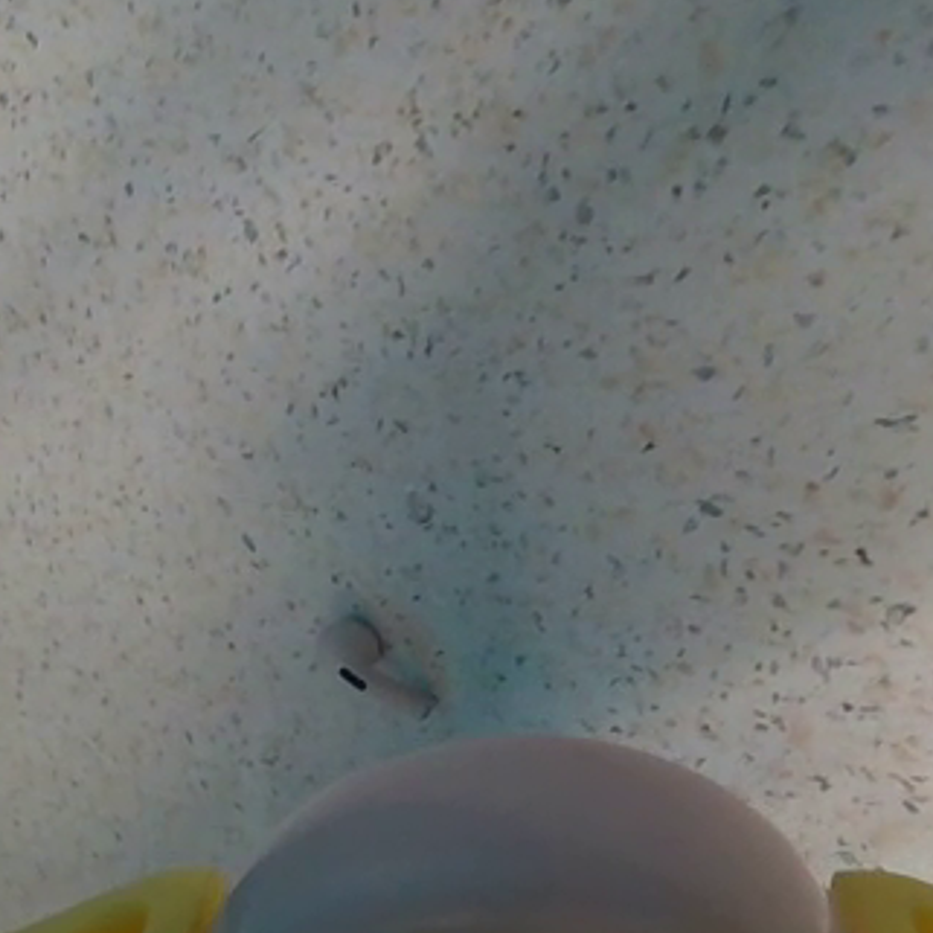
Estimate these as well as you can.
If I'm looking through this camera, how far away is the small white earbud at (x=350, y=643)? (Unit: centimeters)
28.7
